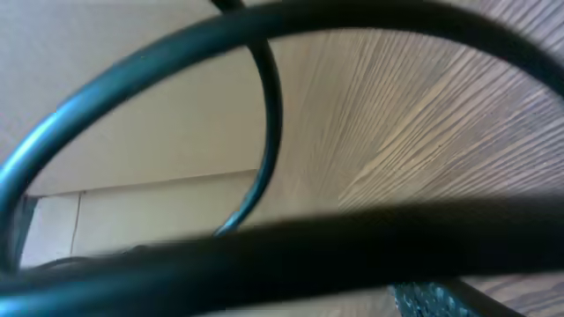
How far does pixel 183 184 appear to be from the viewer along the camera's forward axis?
45.73 inches

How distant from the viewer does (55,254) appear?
3.139 ft

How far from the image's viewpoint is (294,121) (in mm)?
663

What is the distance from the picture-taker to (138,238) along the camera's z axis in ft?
3.358

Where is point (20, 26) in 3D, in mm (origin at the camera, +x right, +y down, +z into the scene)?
(-453, -228, 497)

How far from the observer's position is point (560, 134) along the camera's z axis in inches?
7.35

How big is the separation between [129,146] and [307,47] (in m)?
0.610

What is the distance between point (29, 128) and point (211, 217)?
0.622m

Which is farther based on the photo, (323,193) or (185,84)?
(185,84)

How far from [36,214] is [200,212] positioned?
0.576 m

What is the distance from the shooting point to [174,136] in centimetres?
86.2

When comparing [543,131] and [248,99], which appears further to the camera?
[248,99]

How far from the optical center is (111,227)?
3.373 feet

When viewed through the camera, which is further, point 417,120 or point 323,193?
point 323,193

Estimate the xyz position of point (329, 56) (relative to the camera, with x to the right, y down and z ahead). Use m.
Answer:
(0.081, -0.164, 0.467)

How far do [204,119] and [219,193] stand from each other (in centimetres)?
42.6

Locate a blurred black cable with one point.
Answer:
(265, 246)

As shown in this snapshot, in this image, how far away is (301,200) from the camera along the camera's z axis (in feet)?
2.261
